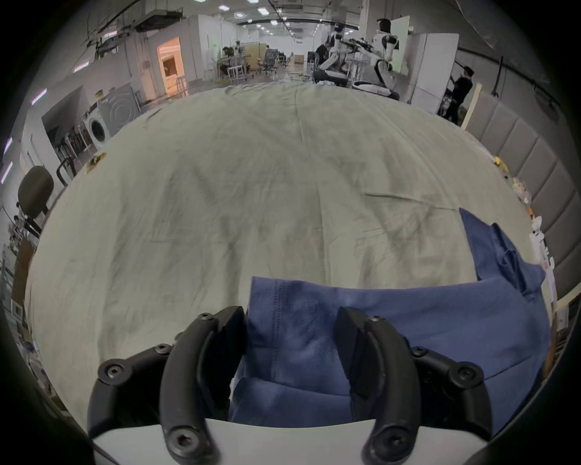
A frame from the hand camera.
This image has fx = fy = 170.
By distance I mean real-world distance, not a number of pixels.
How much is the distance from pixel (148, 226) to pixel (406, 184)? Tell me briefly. Looks like 0.299 meters.
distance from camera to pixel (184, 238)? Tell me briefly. Its depth is about 0.132 meters.
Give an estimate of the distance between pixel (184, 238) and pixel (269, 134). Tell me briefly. ~0.188 meters
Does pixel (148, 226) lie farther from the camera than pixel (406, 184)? no
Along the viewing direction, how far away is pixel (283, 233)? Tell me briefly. Estimated at 0.134 meters.
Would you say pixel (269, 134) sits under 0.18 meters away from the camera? no
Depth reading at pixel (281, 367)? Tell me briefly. I'd say 0.102 meters.
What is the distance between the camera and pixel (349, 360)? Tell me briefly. 0.089 meters from the camera.
